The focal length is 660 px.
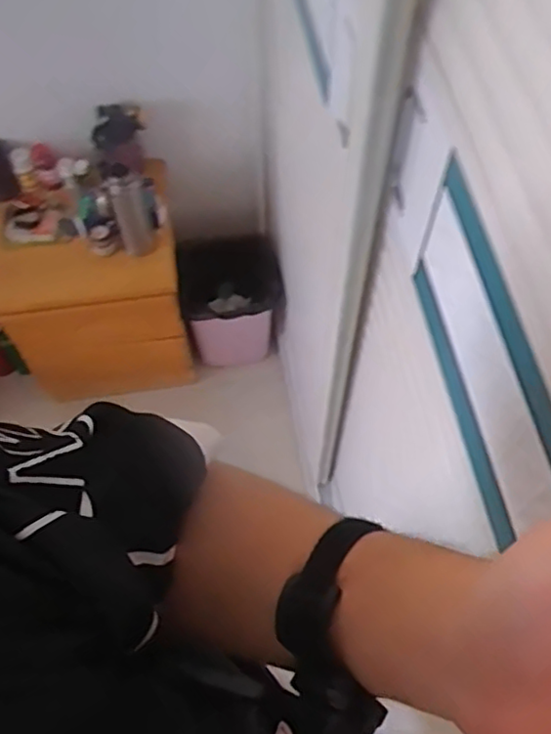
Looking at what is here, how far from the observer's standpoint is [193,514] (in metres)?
0.368

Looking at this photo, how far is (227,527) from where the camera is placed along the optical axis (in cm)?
36.2

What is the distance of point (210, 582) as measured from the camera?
0.353m

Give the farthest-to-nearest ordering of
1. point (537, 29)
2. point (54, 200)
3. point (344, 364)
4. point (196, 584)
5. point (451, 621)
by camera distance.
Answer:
1. point (54, 200)
2. point (344, 364)
3. point (537, 29)
4. point (196, 584)
5. point (451, 621)

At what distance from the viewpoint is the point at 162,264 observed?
1.354 metres

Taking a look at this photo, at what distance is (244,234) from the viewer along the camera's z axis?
1699 mm

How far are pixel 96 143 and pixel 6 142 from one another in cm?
22.3

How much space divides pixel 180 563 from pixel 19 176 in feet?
3.929

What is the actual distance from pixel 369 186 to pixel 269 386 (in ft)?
3.840

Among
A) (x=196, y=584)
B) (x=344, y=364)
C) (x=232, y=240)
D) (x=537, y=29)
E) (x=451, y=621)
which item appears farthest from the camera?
(x=232, y=240)

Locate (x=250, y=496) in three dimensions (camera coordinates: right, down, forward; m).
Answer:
(-0.014, 0.073, 0.371)

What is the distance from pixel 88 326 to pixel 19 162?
37.5 centimetres

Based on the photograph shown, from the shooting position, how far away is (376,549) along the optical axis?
301 mm

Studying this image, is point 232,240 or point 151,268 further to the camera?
point 232,240

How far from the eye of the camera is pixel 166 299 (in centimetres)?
142.4

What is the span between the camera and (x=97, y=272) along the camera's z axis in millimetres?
1416

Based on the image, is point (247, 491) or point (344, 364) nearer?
point (247, 491)

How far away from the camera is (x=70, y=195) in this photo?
151.2cm

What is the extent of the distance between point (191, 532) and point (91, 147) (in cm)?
126.7

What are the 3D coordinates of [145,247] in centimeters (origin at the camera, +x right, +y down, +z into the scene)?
(-27.2, -24.9, 138.3)

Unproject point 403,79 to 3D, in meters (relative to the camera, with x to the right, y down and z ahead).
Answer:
(0.116, -0.260, 0.604)

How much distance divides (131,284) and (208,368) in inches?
16.72

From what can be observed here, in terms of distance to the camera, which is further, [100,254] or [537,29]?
[100,254]
